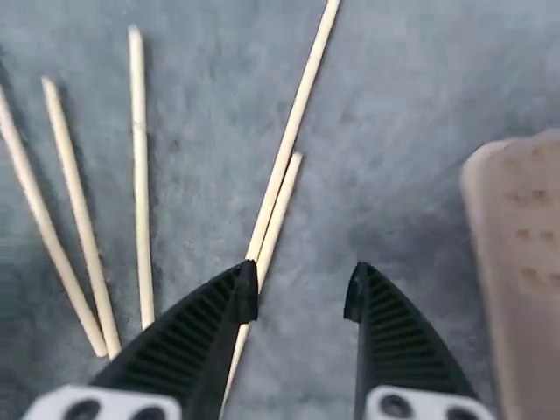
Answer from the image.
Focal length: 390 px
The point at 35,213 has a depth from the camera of 18 cm.
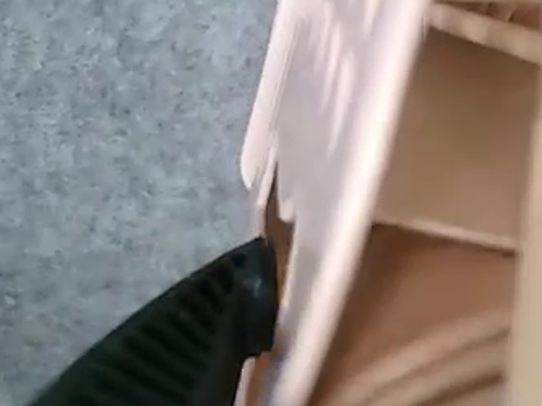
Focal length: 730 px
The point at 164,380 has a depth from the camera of 10 cm.
